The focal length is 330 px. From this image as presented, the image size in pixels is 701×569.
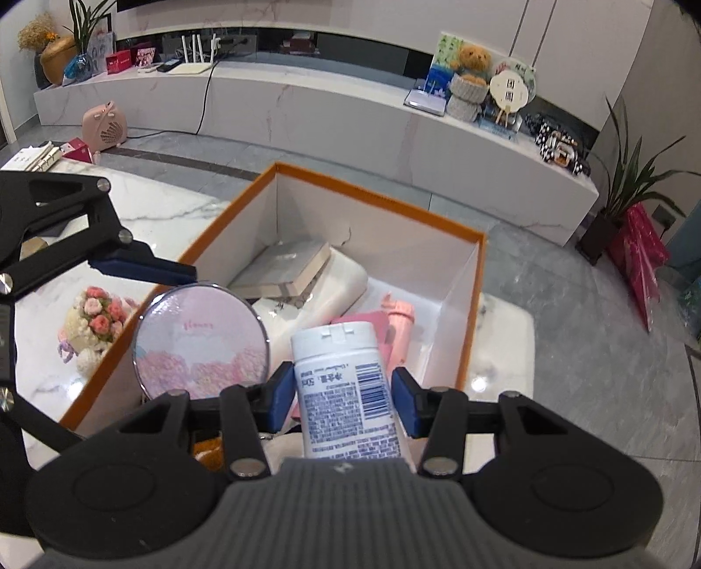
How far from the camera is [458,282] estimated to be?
1.061 ft

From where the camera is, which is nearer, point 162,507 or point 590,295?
point 162,507

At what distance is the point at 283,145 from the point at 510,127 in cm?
91.0

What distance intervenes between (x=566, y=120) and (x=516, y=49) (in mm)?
380

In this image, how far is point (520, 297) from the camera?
3.187 ft

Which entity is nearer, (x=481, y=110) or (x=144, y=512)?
(x=144, y=512)

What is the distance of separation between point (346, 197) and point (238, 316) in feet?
0.61

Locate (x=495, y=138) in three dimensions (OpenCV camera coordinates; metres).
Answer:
(0.535, -0.569, 0.994)

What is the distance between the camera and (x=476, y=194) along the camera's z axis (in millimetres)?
1161

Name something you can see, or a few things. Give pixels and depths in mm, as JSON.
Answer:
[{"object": "marble table", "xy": [166, 206], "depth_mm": 409}, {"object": "grey book", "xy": [284, 267], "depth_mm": 300}, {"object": "white pouch", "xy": [329, 289], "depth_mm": 320}]

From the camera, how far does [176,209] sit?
40.7 centimetres

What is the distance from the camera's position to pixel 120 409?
17.6 centimetres

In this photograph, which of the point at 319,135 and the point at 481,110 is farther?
the point at 319,135

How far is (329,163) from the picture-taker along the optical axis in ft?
4.07

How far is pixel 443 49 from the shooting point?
94.8 centimetres

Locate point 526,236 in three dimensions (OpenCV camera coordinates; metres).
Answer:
(0.731, -0.245, 1.176)

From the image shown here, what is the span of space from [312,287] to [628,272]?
5.000ft

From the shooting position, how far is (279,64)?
1.20 meters
